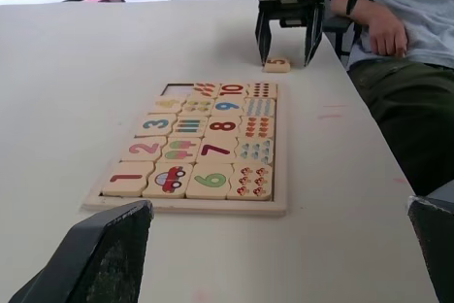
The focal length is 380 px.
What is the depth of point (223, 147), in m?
0.29
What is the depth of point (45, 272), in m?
0.06
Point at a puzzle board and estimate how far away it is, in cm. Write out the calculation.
Position in the image: (205, 151)
Edges: (120, 149), (286, 149)
Size in pixels = 286 − 120 = 166 px
Real size ≈ 12.8 cm
Distance = focal length × real size / size in pixels = 380 × 12.8 / 166 = 29.3 cm
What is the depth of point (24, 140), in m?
0.32
